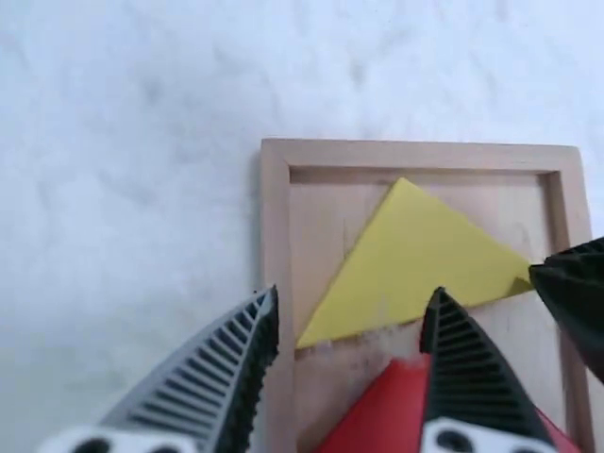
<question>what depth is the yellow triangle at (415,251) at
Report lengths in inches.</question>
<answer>6.1 inches.</answer>
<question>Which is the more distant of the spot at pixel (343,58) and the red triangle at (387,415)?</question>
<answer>The spot at pixel (343,58).</answer>
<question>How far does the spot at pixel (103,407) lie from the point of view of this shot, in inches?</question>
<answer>5.3 inches.</answer>
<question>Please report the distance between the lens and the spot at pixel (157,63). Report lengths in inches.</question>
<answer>6.1 inches.</answer>
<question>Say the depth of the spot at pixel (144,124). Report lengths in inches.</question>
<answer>5.9 inches.</answer>
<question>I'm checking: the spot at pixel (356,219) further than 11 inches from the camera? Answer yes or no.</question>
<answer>No.</answer>
